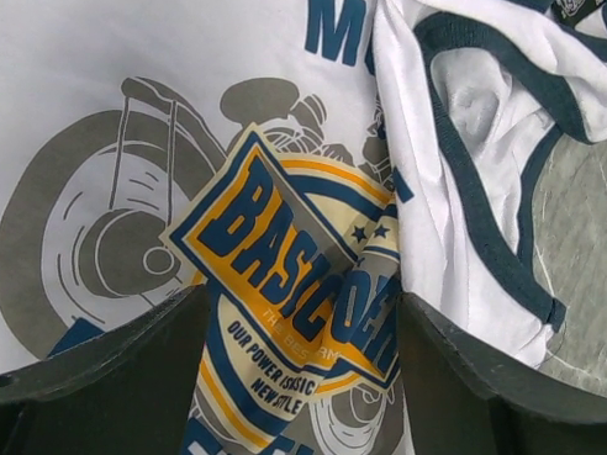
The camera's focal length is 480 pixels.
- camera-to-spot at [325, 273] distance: 21.2 cm
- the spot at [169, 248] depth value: 17.1 cm
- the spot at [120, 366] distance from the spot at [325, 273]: 13.2 cm
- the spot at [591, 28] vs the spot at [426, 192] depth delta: 6.8 cm
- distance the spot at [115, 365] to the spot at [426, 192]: 15.8 cm
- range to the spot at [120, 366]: 8.7 cm
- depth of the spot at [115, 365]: 8.6 cm
